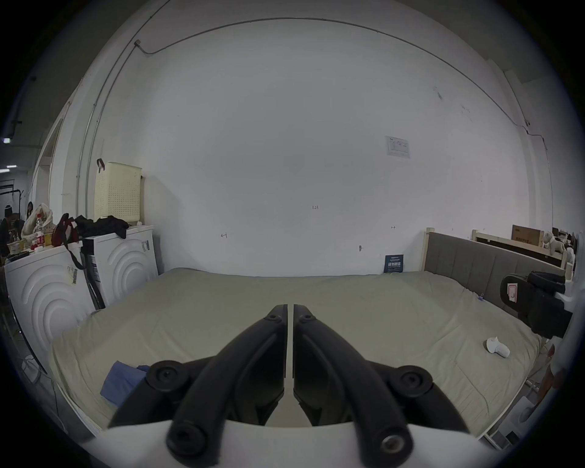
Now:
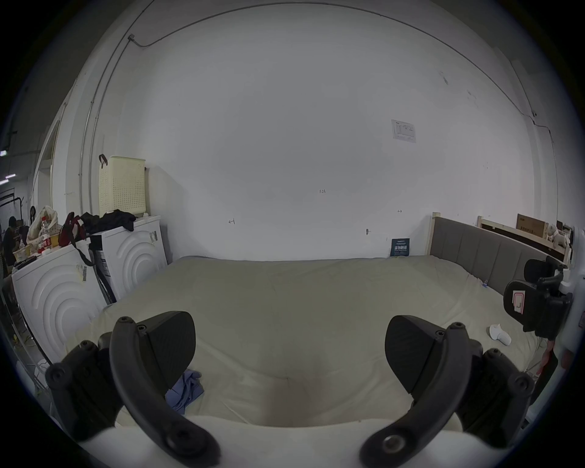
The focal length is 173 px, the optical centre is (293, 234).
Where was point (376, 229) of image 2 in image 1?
[369, 246]
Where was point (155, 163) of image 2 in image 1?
[151, 172]
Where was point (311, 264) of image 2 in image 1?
[303, 280]
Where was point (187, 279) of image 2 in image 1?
[177, 291]
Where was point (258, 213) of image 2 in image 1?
[251, 228]
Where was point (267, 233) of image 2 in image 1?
[259, 248]
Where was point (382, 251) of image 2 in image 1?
[375, 267]
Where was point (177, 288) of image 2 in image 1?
[166, 299]
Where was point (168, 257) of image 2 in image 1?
[159, 267]
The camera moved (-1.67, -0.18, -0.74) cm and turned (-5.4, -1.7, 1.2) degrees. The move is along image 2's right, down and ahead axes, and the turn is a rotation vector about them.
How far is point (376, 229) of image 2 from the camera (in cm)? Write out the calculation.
Same point in image 1: (369, 246)
Lens distortion: too large to triangulate
Depth ≈ 116.5 cm
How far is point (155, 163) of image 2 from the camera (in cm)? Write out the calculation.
Same point in image 1: (151, 172)
Lens distortion: too large to triangulate
Depth ≈ 108.2 cm
